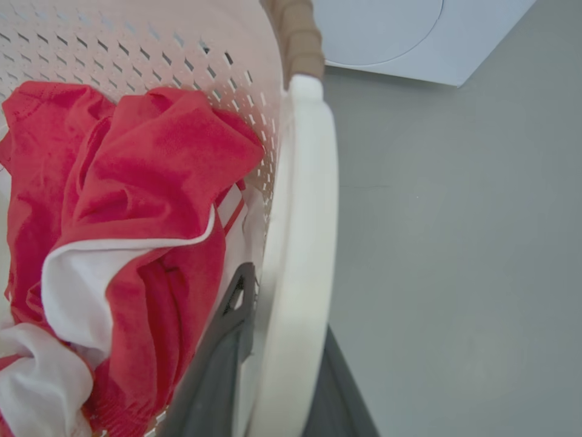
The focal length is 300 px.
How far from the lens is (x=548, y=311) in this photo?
216 millimetres

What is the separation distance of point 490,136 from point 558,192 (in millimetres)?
60

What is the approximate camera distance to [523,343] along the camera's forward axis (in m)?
0.214

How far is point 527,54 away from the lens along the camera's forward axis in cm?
24.5

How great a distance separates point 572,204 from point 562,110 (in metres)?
0.071

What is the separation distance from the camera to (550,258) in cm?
21.9

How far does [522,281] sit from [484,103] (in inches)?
5.28

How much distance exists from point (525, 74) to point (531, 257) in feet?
0.448

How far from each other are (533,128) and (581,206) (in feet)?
0.212

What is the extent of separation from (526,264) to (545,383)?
0.278ft

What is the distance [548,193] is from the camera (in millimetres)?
225

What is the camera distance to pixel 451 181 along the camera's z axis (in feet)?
0.781

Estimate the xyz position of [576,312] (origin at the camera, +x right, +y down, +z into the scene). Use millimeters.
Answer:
(201, 66, 217)

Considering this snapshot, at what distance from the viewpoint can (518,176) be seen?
0.229 metres

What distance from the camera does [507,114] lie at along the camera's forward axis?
23.9cm

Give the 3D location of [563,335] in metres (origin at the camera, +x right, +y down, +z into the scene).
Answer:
(0.191, 0.083, 0.215)

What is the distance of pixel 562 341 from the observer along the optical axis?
0.702ft

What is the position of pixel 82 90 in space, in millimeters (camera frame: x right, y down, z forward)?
(-124, -77, 172)
